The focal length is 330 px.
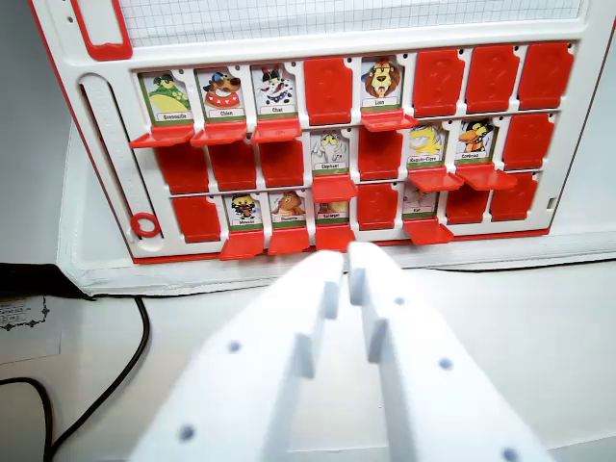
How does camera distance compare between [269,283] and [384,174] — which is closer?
[384,174]

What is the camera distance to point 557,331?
9.96 inches

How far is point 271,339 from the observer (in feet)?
0.213

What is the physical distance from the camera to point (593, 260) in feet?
0.863

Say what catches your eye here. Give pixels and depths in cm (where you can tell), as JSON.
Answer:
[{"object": "sixth card", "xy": [419, 201], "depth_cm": 24.6}, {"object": "red ring", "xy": [144, 227]}, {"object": "small printed label", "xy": [21, 317], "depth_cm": 26.1}, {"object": "gridded sheet", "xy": [347, 17], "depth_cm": 18.2}, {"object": "black cable", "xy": [128, 367]}]

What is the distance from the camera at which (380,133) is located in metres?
0.211

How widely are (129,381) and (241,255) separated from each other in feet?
0.428

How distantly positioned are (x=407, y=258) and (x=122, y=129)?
0.704ft

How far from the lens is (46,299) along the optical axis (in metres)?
0.266

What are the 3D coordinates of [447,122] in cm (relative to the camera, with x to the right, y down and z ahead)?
(8.8, -6.1, 21.3)

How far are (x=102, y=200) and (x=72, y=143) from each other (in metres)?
0.063

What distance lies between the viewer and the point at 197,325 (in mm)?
260

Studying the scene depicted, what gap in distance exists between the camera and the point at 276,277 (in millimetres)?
261

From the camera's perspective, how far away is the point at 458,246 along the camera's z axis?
258mm

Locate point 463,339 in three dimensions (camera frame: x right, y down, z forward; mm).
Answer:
(116, 91, 252)

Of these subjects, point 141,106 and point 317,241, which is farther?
point 317,241

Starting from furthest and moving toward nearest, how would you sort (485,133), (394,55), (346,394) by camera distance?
(346,394) > (485,133) > (394,55)

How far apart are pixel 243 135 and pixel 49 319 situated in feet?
0.722
